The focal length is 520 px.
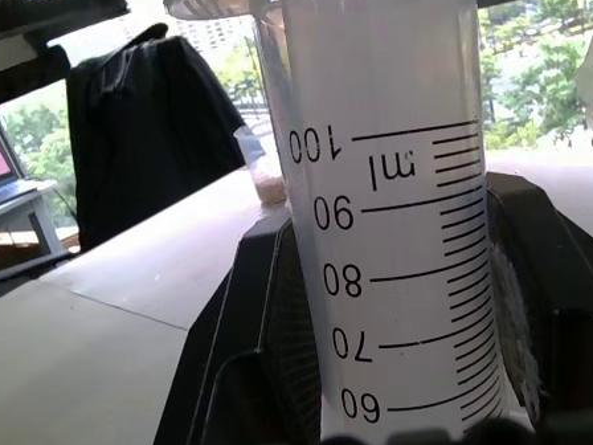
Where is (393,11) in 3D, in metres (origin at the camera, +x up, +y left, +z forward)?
(0.029, -0.014, 0.070)

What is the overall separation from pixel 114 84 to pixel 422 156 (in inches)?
38.77

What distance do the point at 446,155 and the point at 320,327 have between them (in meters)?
0.034

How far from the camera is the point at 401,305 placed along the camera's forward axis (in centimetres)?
7.8

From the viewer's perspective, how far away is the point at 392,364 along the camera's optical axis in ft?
0.269

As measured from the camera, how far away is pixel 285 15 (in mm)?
75

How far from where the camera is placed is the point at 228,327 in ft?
0.223

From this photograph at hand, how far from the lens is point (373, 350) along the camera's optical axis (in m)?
0.082

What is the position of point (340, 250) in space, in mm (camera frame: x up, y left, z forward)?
(-4, -7, 79)

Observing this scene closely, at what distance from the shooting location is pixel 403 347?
8.1cm

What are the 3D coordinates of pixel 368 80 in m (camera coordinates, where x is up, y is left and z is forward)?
(0.020, -0.010, 0.072)

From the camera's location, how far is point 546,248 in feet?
0.224

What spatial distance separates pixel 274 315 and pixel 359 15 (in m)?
0.043

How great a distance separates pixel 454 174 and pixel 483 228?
11 mm

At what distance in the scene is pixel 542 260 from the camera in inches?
2.62

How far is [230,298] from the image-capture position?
73 millimetres
